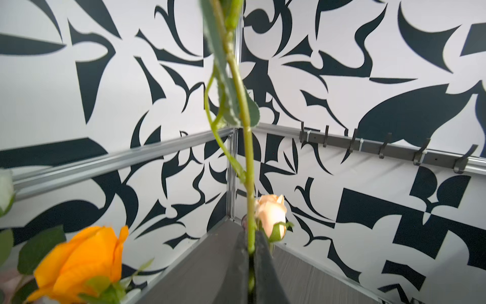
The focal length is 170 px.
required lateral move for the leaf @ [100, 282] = Left.
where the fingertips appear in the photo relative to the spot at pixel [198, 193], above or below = Below.
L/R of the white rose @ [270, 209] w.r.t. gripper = Right.
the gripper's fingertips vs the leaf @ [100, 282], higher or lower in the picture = Higher.
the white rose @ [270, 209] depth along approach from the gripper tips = 11cm.
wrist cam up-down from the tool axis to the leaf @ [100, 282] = Down: 9cm.
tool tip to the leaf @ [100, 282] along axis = 3cm.
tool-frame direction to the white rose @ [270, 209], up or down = Down.
